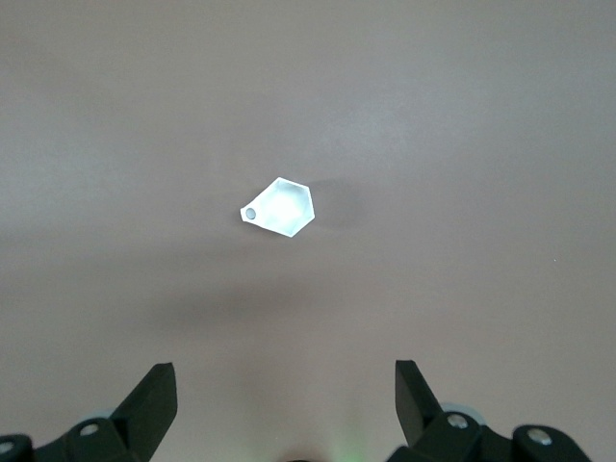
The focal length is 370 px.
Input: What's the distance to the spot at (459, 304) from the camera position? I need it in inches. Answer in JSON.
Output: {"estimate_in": 25.4}
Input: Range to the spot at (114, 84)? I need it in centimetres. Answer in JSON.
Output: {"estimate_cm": 60.9}
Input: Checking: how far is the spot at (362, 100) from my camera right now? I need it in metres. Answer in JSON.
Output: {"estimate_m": 0.597}
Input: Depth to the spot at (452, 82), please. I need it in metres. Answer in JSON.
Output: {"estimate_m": 0.585}
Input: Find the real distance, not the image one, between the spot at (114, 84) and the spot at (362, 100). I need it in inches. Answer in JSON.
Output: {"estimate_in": 16.1}
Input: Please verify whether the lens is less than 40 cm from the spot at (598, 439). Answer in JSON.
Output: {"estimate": false}
